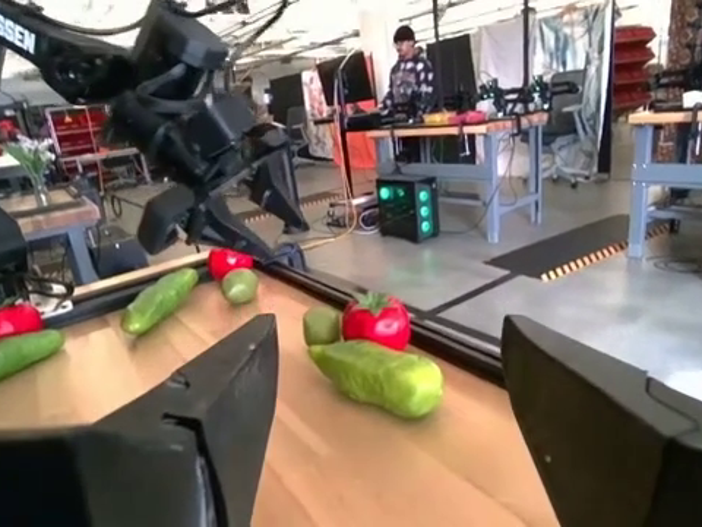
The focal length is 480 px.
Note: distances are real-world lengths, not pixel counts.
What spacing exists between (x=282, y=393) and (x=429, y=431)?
0.473ft

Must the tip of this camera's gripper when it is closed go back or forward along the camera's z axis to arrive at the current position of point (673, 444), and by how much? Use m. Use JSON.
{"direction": "back", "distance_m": 0.050}

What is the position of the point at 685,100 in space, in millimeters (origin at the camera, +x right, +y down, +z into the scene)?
(1774, -866, 2523)

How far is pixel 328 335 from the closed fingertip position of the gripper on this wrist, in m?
0.380

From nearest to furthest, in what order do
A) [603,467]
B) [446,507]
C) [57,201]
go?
[603,467]
[446,507]
[57,201]

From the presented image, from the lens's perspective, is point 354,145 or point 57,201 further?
point 354,145

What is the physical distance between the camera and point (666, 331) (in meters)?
2.096

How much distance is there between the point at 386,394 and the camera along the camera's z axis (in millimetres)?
376

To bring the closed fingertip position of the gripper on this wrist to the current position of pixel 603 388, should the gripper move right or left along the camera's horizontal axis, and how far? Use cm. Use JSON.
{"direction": "right", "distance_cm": 2.9}

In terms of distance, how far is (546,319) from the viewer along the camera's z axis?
234.7 centimetres

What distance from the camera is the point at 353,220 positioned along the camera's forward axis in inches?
168.12

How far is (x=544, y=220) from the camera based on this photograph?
12.800 ft

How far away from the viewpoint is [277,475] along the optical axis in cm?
33.9

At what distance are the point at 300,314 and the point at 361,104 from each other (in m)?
4.219

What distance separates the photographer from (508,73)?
162.85 inches

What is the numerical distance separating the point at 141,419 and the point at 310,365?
43.0 cm

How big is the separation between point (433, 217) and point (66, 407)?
345.9cm

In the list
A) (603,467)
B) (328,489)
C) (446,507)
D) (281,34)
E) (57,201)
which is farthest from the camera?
(281,34)

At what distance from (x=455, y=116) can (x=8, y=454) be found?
3878 millimetres

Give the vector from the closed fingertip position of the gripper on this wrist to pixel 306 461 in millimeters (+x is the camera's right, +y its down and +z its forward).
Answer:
(-42, 127, 240)

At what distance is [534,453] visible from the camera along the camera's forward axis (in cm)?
9.3

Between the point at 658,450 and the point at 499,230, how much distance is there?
390.5 cm

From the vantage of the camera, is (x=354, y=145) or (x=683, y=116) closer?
(x=683, y=116)

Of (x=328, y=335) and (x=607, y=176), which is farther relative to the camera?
(x=607, y=176)

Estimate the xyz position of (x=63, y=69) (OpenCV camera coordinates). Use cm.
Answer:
(-27.2, -18.3, 44.3)

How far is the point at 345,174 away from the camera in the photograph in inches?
178.35

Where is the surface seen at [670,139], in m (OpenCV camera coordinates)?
(1.871, -0.724, 2.785)
